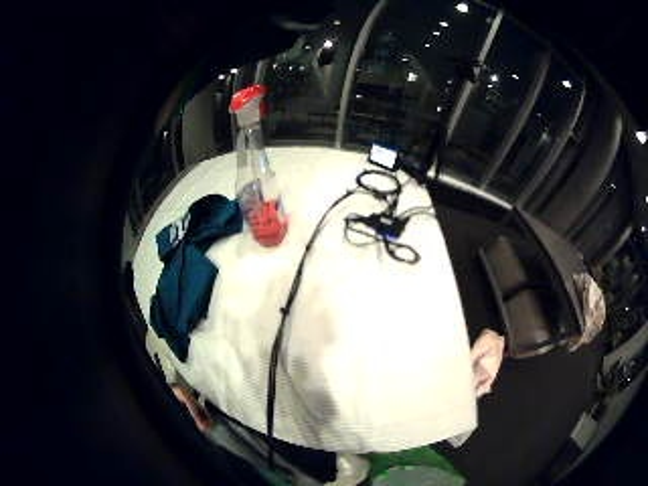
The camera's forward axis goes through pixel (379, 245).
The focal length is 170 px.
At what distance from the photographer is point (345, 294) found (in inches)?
10.15

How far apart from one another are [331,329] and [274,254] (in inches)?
6.83

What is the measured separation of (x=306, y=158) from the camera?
1.755ft

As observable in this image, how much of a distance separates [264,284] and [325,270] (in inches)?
4.41

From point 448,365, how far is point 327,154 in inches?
29.42

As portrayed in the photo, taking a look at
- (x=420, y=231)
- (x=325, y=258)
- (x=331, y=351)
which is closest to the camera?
(x=331, y=351)

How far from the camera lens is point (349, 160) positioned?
1.889 ft

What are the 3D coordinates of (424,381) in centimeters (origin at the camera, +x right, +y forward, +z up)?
(6.6, 18.7, -20.5)

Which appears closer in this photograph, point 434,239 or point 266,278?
point 266,278

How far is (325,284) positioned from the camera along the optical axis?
0.859 ft

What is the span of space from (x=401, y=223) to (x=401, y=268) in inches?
4.27

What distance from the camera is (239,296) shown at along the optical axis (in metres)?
0.20

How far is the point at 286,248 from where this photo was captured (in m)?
0.29

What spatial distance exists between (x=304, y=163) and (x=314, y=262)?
42.5cm

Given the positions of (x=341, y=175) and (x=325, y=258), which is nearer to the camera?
(x=325, y=258)

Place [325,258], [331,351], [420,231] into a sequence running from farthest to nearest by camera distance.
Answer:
[420,231] → [325,258] → [331,351]

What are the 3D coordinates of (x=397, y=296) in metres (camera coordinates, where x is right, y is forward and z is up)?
(0.031, 0.276, -0.089)

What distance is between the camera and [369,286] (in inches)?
10.91

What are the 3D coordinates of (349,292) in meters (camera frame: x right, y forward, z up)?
(-0.050, 0.262, -0.078)

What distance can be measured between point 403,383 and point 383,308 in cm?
12.5

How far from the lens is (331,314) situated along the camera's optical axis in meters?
0.23

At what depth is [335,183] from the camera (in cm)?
45.6

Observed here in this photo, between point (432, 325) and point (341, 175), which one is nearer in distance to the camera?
point (432, 325)
